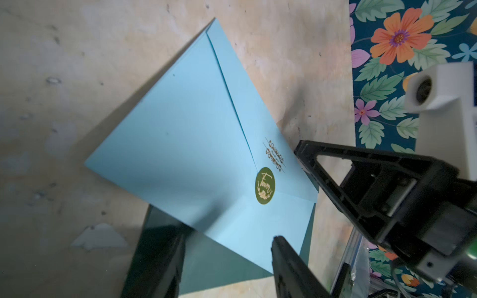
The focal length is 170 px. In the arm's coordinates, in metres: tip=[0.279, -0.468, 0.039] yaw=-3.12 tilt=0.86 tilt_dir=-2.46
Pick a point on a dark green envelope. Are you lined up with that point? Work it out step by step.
Dark green envelope: pixel (214, 260)
Going straight down, the gripper lands at: (211, 232)
Offset right in the picture ≈ 0.004 m
Offset up in the picture ≈ -0.019 m
Picture right, in the arm's axes = (cos(yaw), sin(yaw)) = (cos(-3.12), sin(-3.12)) = (-1.000, -0.022)
Picture up, in the arm's axes = (-sin(yaw), cos(yaw)) = (0.022, -1.000)
Move = offset right · picture right + offset up · picture up = 0.004 · (-1.000, -0.022) + (-0.019) · (0.022, -1.000) = (-0.004, 0.019) m
Target = tip + move = (0.279, -0.468) + (-0.004, 0.019) = (0.275, -0.449) m
Length of the move = √((-0.004)² + 0.019²) = 0.019 m
Lined up (within 0.02 m)? 0.019 < 0.02, so yes
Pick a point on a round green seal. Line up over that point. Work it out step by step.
Round green seal: pixel (264, 186)
Going straight down, the gripper lands at: (211, 232)
Offset right in the picture ≈ 0.057 m
Offset up in the picture ≈ 0.021 m
Picture right, in the arm's axes = (cos(yaw), sin(yaw)) = (cos(-3.12), sin(-3.12)) = (-1.000, -0.022)
Picture up, in the arm's axes = (-sin(yaw), cos(yaw)) = (0.022, -1.000)
Move = offset right · picture right + offset up · picture up = 0.057 · (-1.000, -0.022) + 0.021 · (0.022, -1.000) = (-0.057, -0.022) m
Target = tip + move = (0.279, -0.468) + (-0.057, -0.022) = (0.222, -0.490) m
Length of the move = √((-0.057)² + (-0.022)²) = 0.061 m
Already lined up (within 0.02 m)? 0.061 ≥ 0.02, so no
